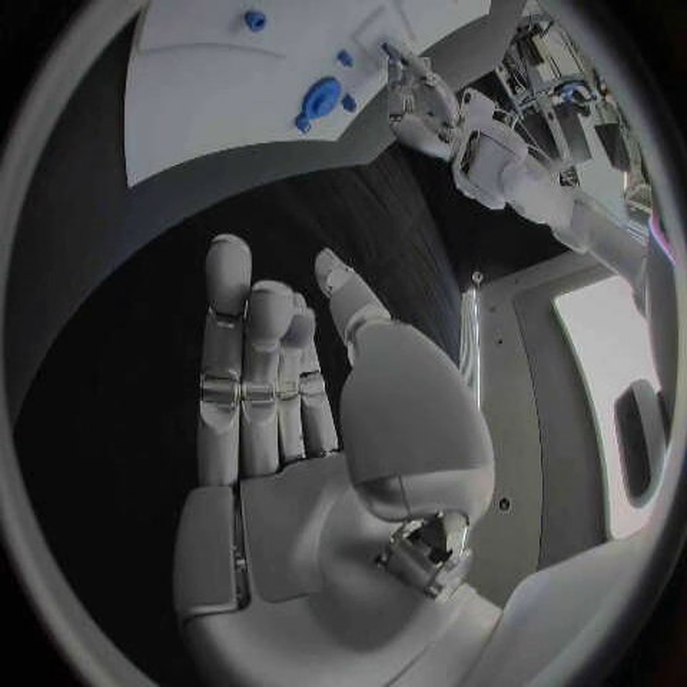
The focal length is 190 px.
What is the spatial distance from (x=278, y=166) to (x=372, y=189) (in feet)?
4.217

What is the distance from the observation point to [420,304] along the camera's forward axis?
1.666m

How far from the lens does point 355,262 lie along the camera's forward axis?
3.511 ft

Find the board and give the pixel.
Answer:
(215, 86)

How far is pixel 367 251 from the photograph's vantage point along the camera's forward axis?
3.818 ft

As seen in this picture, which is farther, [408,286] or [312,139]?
[408,286]

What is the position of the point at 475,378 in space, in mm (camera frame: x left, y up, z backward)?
(-1813, -375, -2136)

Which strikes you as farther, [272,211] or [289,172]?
[272,211]

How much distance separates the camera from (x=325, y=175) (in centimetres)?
96.0

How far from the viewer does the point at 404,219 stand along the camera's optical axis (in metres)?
1.655

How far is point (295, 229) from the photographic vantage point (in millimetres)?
802

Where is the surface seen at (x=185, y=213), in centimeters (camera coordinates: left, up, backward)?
(21.4, 14.5, -19.6)

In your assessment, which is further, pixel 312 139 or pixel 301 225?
pixel 301 225

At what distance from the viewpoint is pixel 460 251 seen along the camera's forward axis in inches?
104.21

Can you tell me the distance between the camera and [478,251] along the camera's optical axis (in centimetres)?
255.4

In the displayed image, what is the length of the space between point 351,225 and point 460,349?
237.8 cm

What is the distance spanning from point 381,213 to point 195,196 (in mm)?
1426

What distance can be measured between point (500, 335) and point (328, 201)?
2.664m
